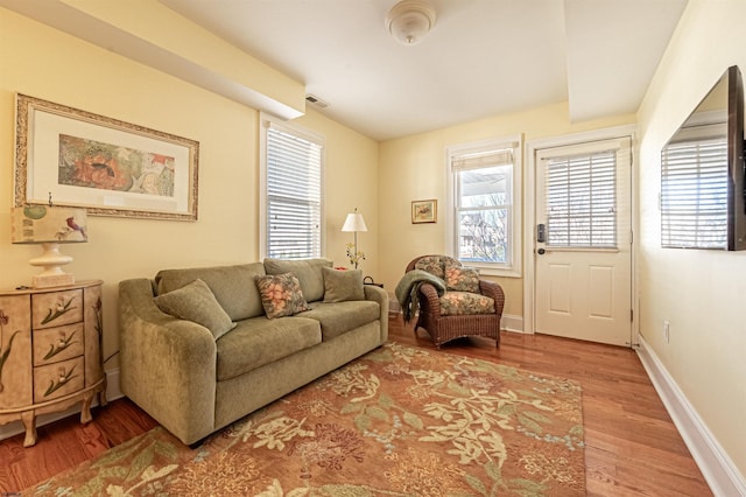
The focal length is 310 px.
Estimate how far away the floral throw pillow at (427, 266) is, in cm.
380.5
